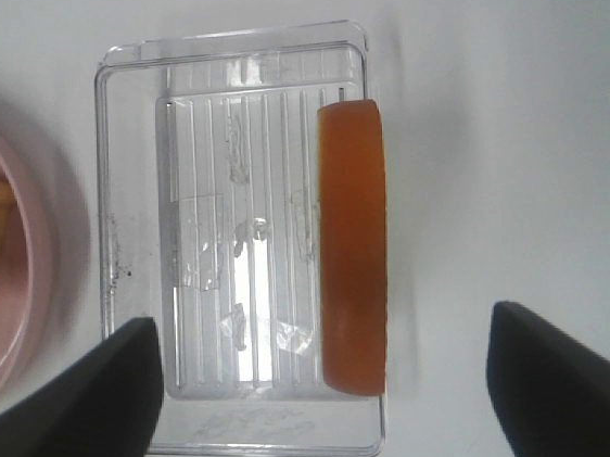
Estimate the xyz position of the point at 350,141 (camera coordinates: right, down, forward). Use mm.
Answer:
(14, -27, 165)

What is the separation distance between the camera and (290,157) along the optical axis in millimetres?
297

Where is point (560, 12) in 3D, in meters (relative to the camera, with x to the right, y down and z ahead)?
(0.131, -0.110, 0.273)

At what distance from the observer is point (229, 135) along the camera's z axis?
303 mm

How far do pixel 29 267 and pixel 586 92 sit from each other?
0.975 ft

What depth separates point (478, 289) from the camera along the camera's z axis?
28.1 cm

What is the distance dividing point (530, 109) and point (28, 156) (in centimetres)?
28.3

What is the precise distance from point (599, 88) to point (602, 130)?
0.02 metres

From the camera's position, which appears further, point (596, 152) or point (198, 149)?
point (198, 149)

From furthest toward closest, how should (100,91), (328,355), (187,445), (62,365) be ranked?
1. (62,365)
2. (187,445)
3. (100,91)
4. (328,355)

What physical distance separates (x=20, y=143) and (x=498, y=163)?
0.27 m

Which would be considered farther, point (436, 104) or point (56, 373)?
point (56, 373)

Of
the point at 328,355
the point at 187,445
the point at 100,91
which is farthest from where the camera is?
the point at 187,445

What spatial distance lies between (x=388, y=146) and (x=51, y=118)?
0.20m

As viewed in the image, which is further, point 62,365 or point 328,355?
point 62,365

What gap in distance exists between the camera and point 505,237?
27.8 cm

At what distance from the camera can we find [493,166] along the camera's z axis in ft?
0.92

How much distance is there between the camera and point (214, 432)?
307mm

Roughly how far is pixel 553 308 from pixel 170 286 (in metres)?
0.20

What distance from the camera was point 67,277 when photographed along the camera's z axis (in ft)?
1.05

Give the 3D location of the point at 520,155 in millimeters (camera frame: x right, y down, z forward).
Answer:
(111, -37, 277)

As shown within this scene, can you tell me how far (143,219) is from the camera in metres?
0.31

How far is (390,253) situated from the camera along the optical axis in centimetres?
28.9
